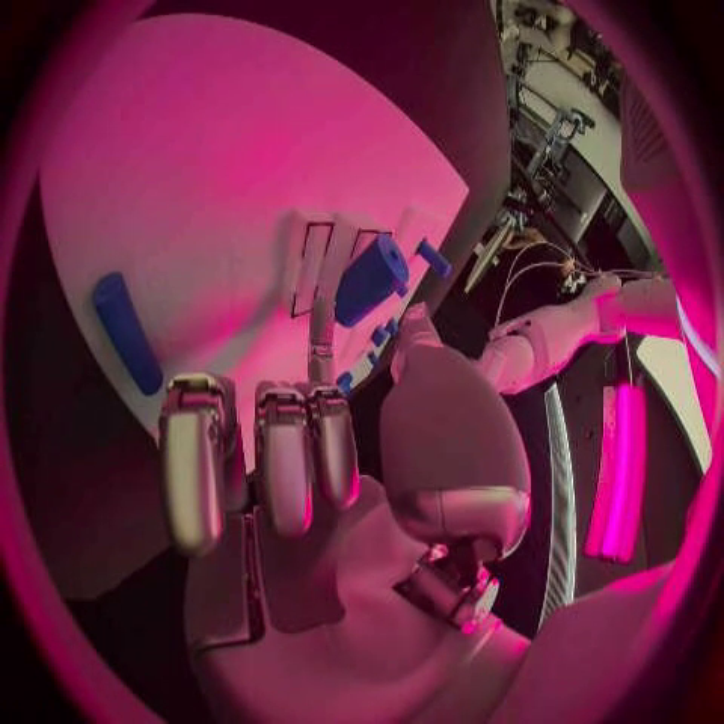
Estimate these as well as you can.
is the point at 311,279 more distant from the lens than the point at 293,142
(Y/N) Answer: Y
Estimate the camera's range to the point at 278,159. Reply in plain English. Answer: 6.9 centimeters or so.
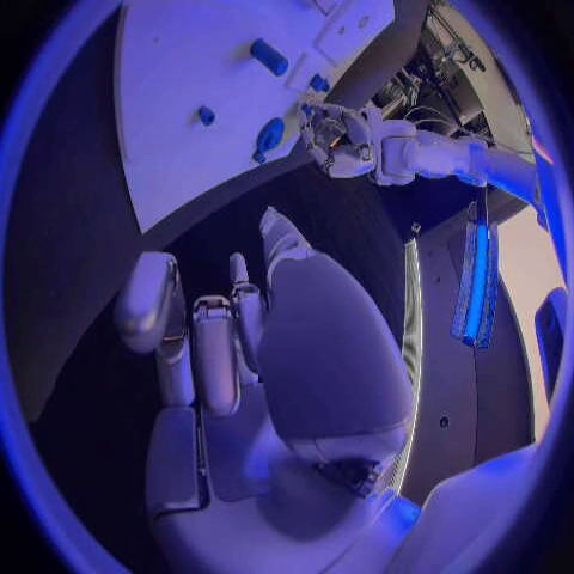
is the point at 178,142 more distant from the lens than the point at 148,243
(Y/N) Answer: N
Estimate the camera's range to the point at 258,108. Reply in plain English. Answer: 17.1 centimeters or so.
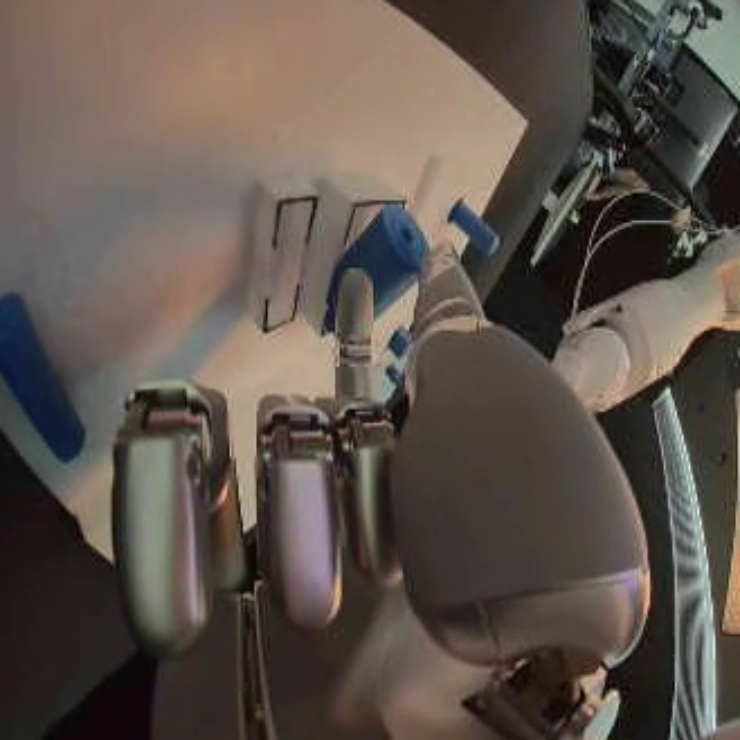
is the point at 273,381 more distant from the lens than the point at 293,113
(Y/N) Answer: Y
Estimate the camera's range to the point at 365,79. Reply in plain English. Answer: 10.1 centimeters or so.
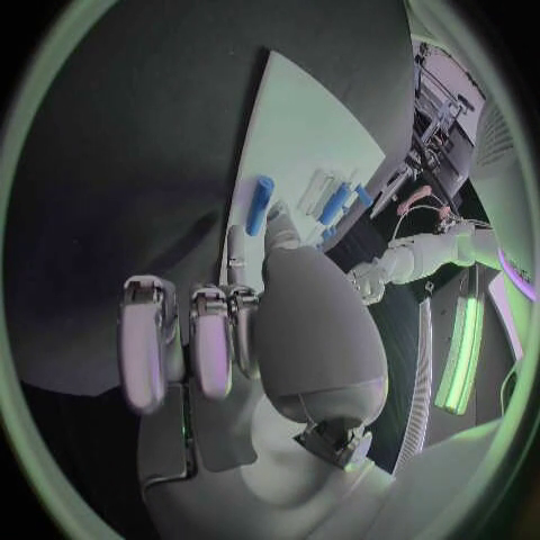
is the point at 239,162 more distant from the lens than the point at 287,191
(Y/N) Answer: N
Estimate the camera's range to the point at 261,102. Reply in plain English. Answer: 7.3 centimeters or so.
